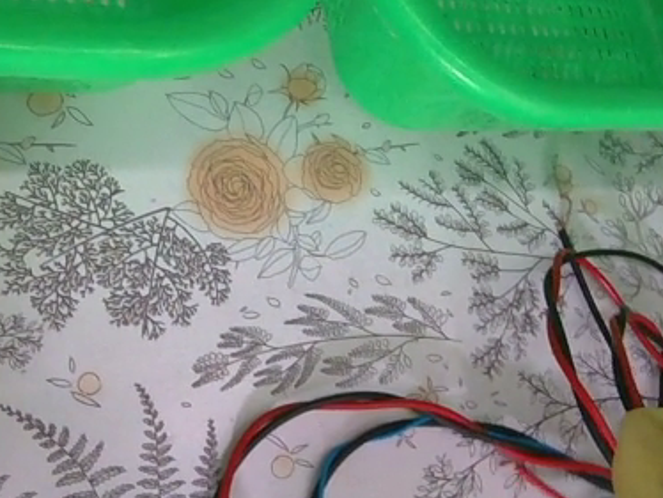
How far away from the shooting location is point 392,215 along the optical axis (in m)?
0.290

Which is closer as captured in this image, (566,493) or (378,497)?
(378,497)

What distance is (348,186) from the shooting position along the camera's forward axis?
0.933 ft

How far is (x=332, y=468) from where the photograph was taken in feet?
0.829

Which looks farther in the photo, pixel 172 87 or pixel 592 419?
pixel 592 419

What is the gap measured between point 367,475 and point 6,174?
0.168 metres

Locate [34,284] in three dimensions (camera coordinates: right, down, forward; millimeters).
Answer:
(-100, 12, 225)

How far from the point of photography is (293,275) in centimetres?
26.5

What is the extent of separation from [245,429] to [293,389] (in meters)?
0.023

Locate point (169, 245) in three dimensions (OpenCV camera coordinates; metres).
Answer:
(-0.059, -0.001, 0.247)

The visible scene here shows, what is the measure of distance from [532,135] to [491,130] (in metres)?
0.024

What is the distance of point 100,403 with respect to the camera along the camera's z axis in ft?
0.741

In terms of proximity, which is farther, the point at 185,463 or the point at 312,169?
the point at 312,169

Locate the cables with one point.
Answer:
[406, 420]

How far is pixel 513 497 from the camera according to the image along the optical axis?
284 millimetres

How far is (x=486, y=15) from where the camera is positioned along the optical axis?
0.335 meters

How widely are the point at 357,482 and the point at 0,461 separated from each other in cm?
12.2

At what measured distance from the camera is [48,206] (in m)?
0.232
